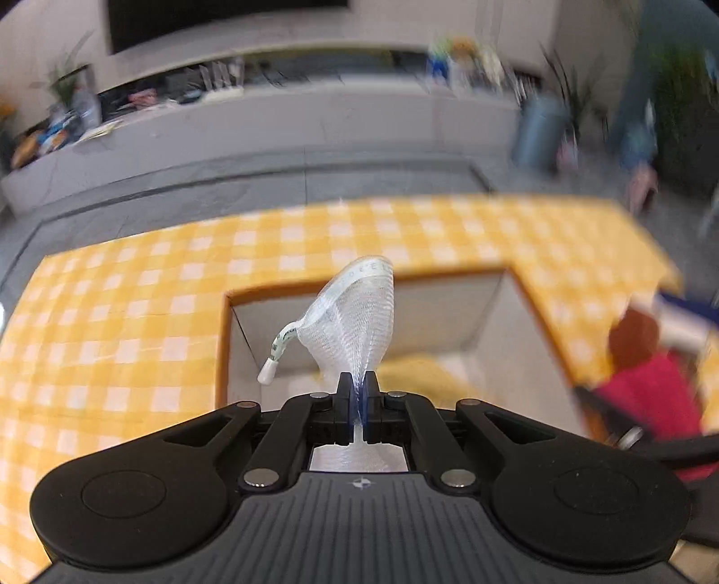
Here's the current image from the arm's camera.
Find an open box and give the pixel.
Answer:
<449, 276>
